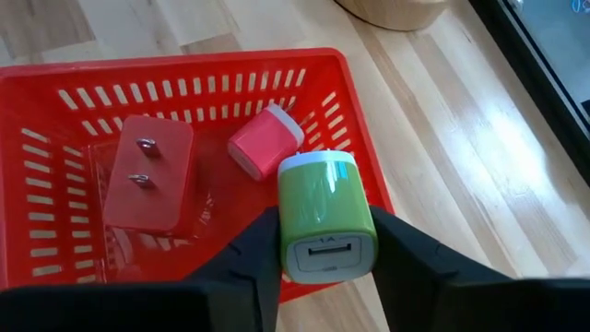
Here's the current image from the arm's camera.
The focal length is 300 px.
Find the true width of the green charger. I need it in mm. 27 mm
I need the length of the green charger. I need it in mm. 41 mm
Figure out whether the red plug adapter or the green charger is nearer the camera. The green charger
